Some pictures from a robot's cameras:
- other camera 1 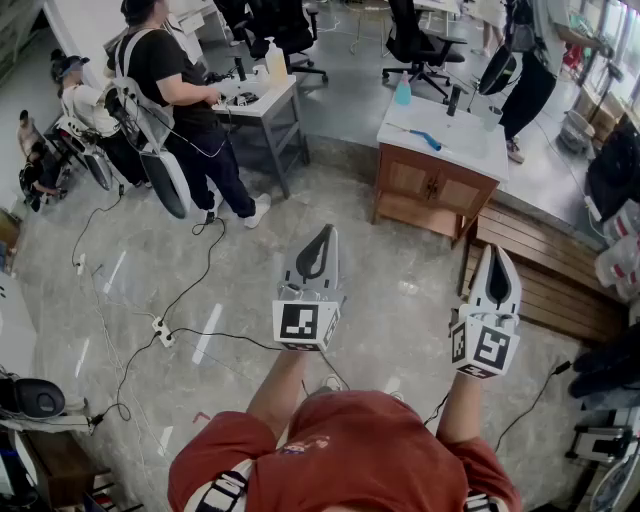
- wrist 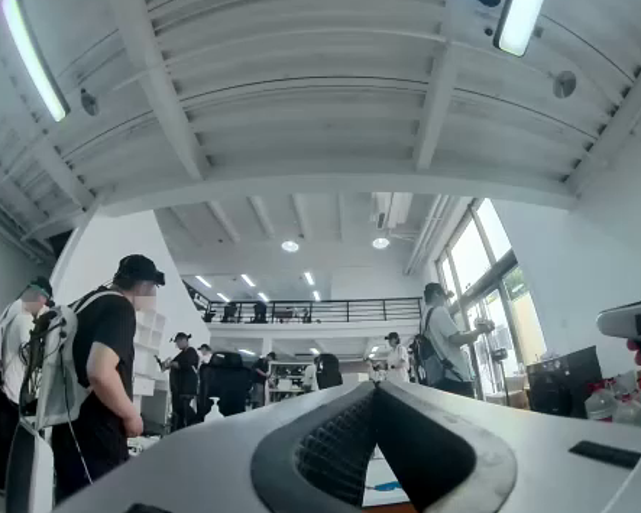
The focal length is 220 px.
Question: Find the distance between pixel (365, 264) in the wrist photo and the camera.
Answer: 25.6 ft

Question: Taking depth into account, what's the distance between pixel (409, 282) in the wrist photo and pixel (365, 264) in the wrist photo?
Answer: 5.9 ft

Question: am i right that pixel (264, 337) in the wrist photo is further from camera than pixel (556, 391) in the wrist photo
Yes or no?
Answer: Yes

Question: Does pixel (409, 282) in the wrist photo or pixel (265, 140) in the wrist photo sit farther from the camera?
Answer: Pixel (409, 282) in the wrist photo

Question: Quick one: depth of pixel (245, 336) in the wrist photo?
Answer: 23.5 ft

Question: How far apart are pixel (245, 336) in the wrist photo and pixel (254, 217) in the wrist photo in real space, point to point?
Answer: 13.2 ft

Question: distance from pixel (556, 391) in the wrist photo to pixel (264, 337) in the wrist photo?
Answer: 24.2 ft

